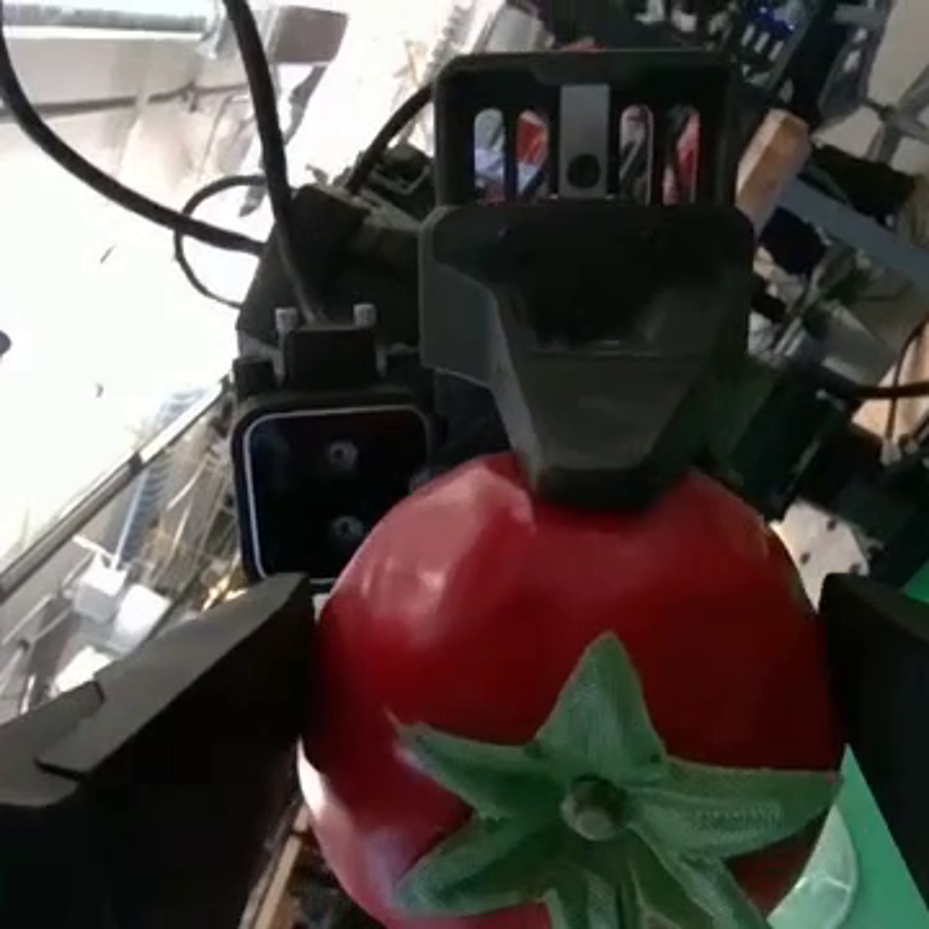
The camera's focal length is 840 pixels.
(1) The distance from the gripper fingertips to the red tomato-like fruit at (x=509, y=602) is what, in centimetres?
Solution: 2.8 centimetres
